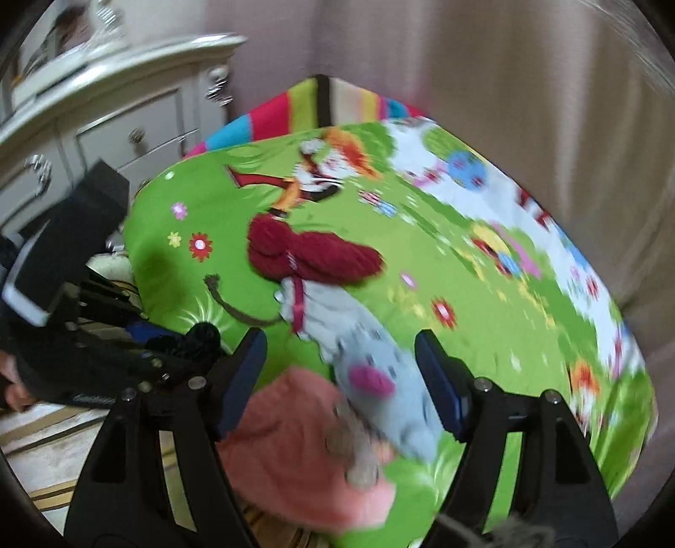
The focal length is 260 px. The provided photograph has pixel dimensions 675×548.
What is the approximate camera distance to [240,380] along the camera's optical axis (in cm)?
8.3

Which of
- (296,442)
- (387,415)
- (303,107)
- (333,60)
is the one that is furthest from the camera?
(333,60)

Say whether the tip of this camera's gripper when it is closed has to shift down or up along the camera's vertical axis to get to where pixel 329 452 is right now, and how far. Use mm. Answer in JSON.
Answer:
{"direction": "down", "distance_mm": 92}

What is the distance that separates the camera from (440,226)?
1.262 feet

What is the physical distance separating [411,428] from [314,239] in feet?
0.580

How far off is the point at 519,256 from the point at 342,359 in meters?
0.403

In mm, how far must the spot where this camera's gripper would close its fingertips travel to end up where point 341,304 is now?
113

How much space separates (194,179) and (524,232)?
0.583 m

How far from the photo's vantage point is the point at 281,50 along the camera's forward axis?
450 mm

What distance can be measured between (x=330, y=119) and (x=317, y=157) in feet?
0.239

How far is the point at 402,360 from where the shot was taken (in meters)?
0.201

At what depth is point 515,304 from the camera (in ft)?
1.061

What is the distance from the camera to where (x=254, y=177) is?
0.329m

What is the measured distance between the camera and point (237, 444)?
141 millimetres

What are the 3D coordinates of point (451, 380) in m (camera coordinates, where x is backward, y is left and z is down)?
(-0.078, -0.038, 0.041)

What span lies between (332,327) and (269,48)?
2.048 ft

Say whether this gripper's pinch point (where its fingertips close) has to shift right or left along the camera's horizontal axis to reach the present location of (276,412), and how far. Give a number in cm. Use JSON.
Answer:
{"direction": "left", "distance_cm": 5.0}

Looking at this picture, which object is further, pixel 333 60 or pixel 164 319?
pixel 333 60

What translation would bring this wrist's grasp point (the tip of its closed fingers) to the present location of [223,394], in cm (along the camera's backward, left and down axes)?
(6.0, 3.9, 0.6)

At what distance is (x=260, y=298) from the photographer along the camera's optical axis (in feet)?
0.797

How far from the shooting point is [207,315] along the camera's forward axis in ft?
0.722

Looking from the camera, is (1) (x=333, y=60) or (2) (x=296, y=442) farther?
(1) (x=333, y=60)

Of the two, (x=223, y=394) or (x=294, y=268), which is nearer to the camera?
(x=223, y=394)

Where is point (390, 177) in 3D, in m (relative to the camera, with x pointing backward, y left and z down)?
(-0.441, -0.088, -0.151)

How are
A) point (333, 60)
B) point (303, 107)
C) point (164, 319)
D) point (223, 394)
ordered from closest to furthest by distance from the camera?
point (223, 394)
point (164, 319)
point (303, 107)
point (333, 60)

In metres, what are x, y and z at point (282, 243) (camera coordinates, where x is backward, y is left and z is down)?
(-0.215, 0.050, -0.016)

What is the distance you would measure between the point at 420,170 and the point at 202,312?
1.520 ft
